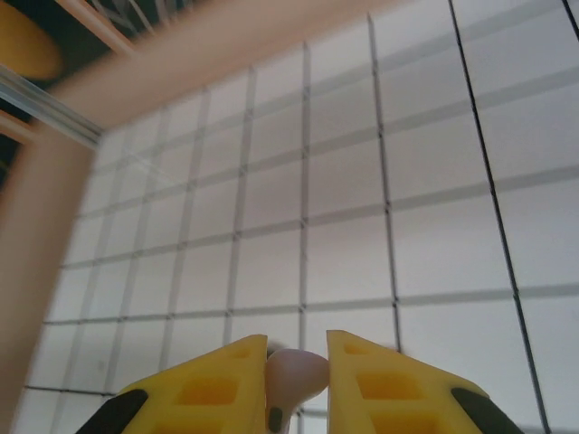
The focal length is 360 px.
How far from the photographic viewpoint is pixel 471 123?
14.41 inches

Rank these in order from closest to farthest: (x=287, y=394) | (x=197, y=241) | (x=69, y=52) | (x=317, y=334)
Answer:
(x=287, y=394)
(x=317, y=334)
(x=197, y=241)
(x=69, y=52)

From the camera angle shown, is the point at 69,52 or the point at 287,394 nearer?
the point at 287,394

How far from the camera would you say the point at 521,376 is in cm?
27.1

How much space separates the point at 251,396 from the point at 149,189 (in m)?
0.603

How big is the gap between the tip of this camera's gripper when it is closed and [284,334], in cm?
30.4

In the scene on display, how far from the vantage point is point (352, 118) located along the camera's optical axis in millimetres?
447

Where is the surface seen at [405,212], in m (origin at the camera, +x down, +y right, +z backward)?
(-0.008, 0.120, -0.367)

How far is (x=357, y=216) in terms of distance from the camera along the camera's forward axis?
0.393 metres

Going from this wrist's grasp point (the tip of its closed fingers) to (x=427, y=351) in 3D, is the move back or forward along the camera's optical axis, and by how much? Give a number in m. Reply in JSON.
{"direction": "forward", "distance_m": 0.216}

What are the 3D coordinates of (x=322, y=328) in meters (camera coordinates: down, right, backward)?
(0.110, 0.034, -0.365)

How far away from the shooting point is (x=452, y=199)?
0.347 m

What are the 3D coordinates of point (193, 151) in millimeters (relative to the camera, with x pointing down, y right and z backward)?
(-115, -159, -590)

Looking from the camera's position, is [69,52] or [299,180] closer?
[299,180]

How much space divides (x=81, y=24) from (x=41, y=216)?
36.7 cm

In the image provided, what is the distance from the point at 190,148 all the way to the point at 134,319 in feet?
0.925

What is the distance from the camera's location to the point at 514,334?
283 millimetres

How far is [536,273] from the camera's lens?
290 millimetres

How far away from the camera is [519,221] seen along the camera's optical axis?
1.020 ft

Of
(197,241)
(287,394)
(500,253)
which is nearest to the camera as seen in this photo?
(287,394)

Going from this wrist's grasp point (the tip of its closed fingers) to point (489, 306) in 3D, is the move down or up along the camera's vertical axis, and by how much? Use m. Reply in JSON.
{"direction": "down", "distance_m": 0.038}

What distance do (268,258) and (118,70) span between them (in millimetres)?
491

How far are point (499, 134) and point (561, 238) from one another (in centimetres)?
11.6

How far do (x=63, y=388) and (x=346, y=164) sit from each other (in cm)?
52.8

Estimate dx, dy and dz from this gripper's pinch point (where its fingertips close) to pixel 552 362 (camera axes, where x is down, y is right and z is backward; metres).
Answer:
(0.072, 0.195, -0.172)

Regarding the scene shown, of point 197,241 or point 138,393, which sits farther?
point 197,241

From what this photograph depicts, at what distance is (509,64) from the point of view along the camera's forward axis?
1.212 feet
